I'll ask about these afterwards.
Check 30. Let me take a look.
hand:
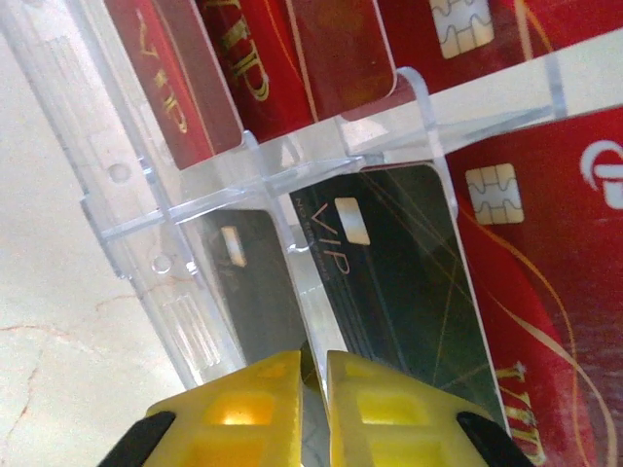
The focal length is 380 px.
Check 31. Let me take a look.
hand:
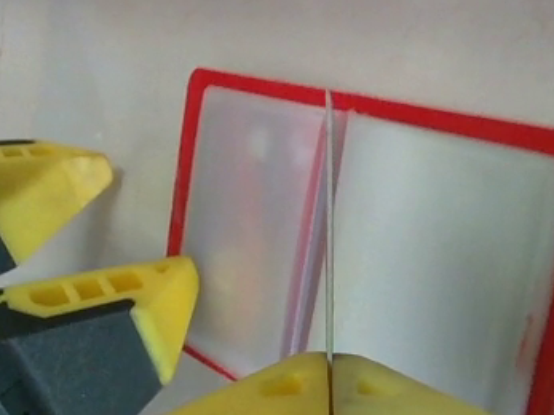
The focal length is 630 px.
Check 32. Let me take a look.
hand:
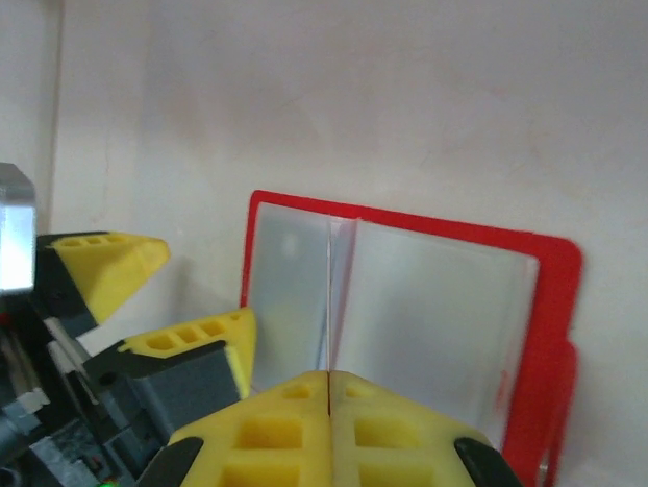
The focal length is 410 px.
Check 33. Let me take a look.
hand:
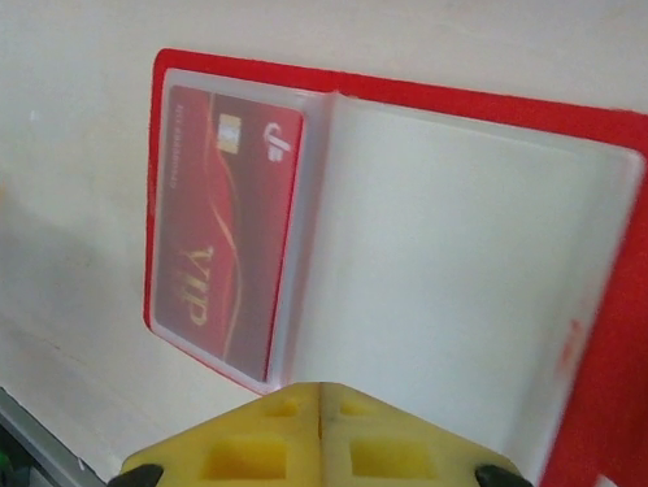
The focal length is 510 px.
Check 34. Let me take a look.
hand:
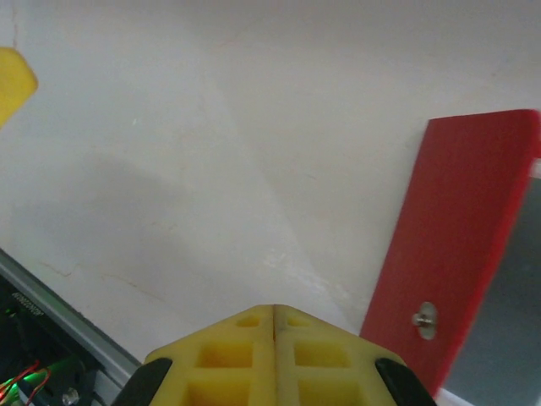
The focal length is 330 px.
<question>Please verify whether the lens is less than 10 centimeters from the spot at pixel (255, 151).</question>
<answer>no</answer>
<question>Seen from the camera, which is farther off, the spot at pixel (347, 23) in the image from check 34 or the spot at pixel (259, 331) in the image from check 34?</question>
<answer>the spot at pixel (347, 23) in the image from check 34</answer>
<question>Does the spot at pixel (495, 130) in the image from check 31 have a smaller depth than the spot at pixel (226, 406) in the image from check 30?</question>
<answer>no</answer>
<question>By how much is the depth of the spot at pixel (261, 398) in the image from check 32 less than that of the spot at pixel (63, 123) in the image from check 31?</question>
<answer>28.0 centimeters</answer>
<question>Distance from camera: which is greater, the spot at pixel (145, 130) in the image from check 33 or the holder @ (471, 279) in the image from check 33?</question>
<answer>the spot at pixel (145, 130) in the image from check 33</answer>
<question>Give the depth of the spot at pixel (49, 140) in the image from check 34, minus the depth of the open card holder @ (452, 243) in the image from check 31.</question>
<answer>10.0 centimeters</answer>
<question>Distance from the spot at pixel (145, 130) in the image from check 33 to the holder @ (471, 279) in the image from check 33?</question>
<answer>12.9 centimeters</answer>
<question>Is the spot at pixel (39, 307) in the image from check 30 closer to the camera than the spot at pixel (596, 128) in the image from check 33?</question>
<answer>no</answer>
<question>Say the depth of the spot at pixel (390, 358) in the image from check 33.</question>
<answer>14.6 centimeters</answer>
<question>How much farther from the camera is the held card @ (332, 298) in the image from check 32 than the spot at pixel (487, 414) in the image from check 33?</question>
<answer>5.6 centimeters</answer>
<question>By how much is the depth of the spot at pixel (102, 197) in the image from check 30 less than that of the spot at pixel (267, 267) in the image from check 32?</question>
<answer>8.4 centimeters</answer>
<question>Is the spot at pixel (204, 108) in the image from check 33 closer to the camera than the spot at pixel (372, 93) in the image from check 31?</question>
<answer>yes</answer>
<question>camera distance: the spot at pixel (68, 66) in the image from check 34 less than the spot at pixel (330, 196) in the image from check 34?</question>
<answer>no</answer>
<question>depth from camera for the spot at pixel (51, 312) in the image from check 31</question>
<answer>18.8 centimeters</answer>
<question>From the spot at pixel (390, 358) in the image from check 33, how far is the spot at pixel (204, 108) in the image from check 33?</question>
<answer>9.3 centimeters</answer>
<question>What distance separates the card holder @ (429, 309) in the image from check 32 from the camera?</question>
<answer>15.5 centimeters</answer>
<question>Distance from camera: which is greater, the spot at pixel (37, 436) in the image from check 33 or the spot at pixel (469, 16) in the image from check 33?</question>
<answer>the spot at pixel (37, 436) in the image from check 33</answer>
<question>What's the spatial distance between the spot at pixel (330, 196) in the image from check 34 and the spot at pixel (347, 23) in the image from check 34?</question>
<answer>7.8 centimeters</answer>
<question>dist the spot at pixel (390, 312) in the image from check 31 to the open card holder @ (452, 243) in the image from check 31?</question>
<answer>3.0 centimeters</answer>
